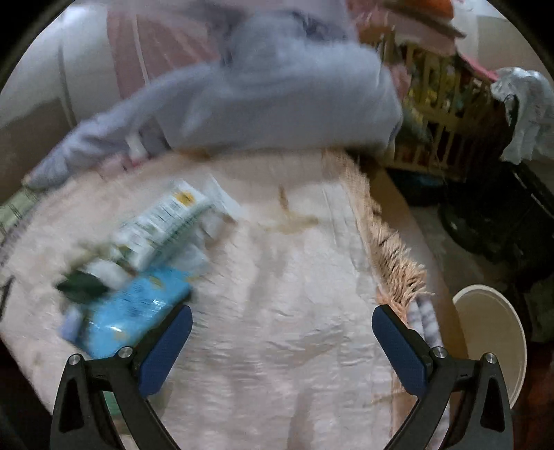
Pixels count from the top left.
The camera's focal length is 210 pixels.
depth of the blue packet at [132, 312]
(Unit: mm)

135

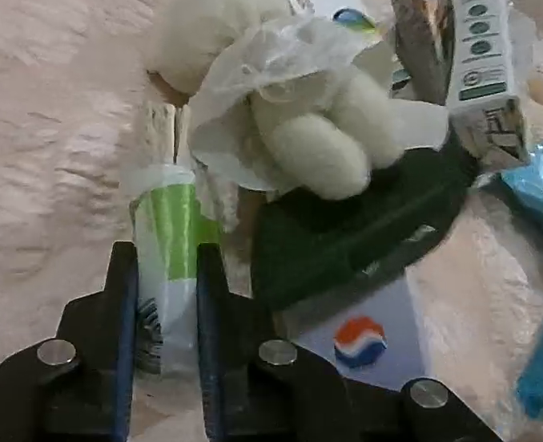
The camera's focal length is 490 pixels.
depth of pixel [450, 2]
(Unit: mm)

249

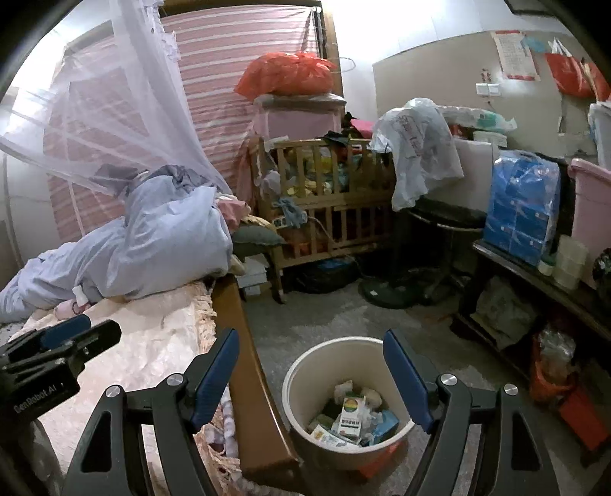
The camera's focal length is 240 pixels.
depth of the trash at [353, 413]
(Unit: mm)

448

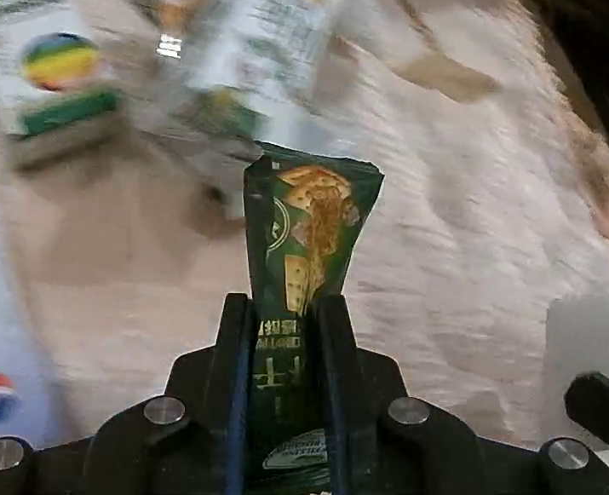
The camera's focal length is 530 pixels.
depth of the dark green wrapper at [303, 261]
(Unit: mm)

106

